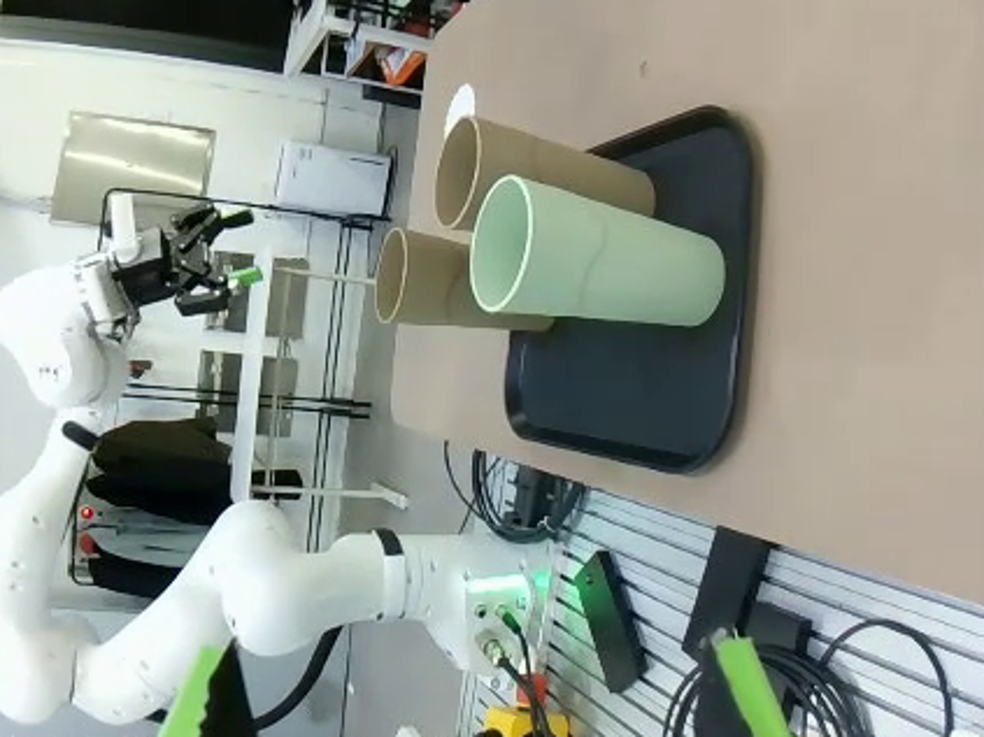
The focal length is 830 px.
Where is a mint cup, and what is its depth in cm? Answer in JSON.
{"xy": [566, 254], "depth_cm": 48.4}
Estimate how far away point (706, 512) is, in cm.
54.7
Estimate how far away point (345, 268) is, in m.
4.560
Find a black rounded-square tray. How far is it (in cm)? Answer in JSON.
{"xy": [638, 394], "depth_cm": 63.2}
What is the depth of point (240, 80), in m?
4.268
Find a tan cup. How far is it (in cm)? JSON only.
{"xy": [482, 154], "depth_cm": 55.6}
